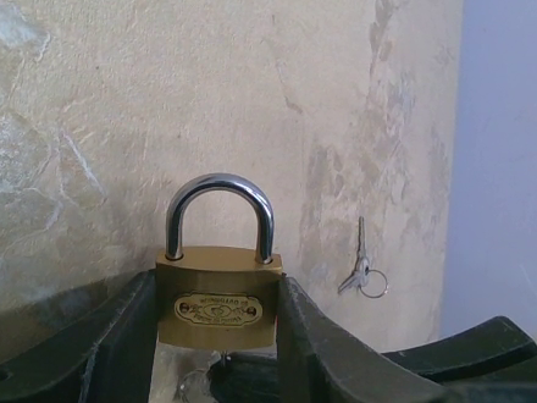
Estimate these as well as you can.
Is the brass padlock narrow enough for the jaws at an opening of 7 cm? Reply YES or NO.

YES

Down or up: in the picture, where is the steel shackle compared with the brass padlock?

Up

